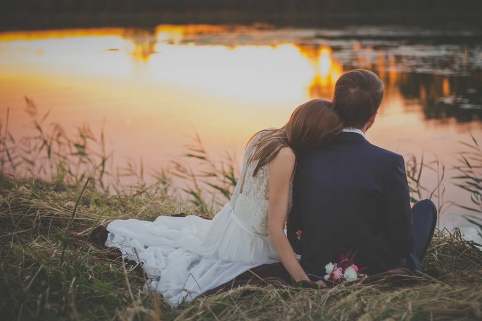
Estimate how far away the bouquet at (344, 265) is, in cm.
249.4
